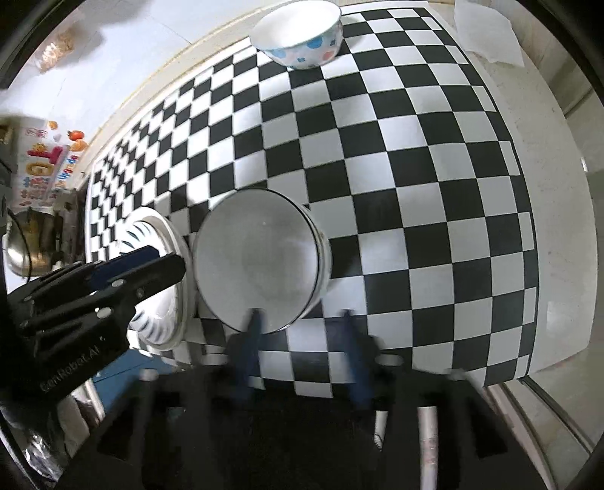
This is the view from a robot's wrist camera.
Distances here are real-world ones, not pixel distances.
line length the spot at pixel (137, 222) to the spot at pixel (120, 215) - 19.3 cm
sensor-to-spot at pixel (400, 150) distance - 19.9 cm
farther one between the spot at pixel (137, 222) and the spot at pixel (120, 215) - the spot at pixel (120, 215)
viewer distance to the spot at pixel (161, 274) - 11.7 cm
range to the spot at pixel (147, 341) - 28.8 cm
